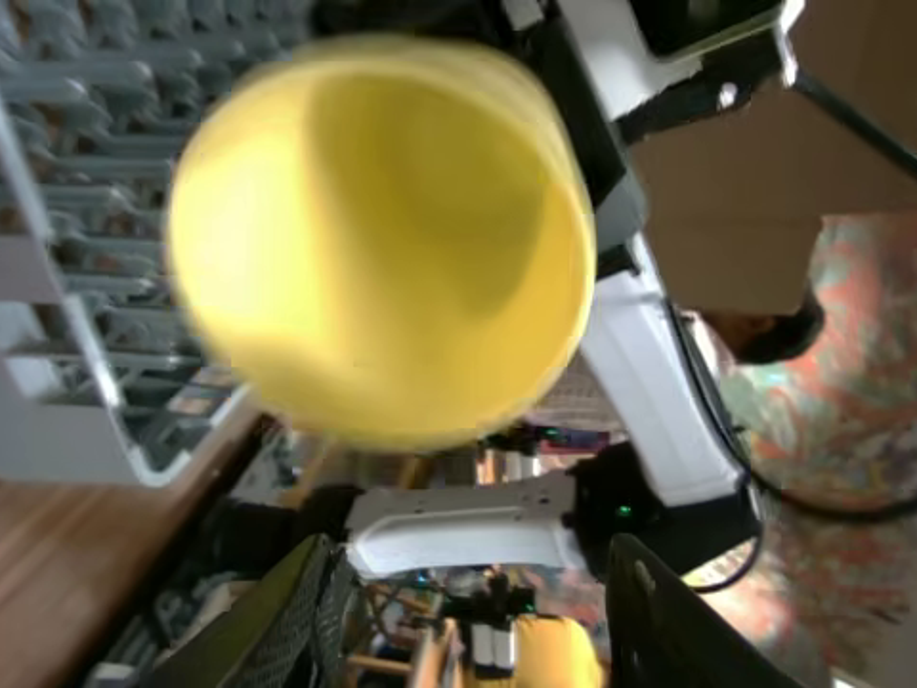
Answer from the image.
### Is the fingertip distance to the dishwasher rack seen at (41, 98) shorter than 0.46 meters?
Yes.

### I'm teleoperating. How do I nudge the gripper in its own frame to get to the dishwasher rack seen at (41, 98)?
Left by 0.216 meters, up by 0.049 meters, forward by 0.255 meters.

